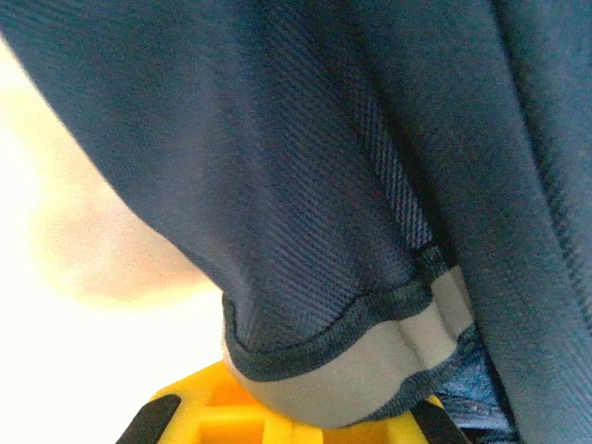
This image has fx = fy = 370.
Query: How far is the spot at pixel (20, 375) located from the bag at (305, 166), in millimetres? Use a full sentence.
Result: The spot at pixel (20, 375) and the bag at (305, 166) sit about 94 mm from each other.
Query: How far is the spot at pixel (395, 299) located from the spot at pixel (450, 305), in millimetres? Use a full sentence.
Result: The spot at pixel (395, 299) and the spot at pixel (450, 305) sit about 12 mm from each other.
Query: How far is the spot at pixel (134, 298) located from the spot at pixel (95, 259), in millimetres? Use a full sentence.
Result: The spot at pixel (134, 298) and the spot at pixel (95, 259) sit about 15 mm from each other.
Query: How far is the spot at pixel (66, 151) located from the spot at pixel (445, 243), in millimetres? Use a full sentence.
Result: The spot at pixel (66, 151) and the spot at pixel (445, 243) sit about 85 mm from each other.
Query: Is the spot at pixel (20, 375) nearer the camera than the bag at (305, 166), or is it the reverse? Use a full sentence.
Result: Between the spot at pixel (20, 375) and the bag at (305, 166), the lens is nearest to the bag at (305, 166).
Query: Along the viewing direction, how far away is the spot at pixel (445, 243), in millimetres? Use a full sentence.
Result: The spot at pixel (445, 243) is at a depth of 58 mm.
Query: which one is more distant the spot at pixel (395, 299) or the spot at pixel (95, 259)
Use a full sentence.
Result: Of the spot at pixel (395, 299) and the spot at pixel (95, 259), the more remote from the camera is the spot at pixel (95, 259).
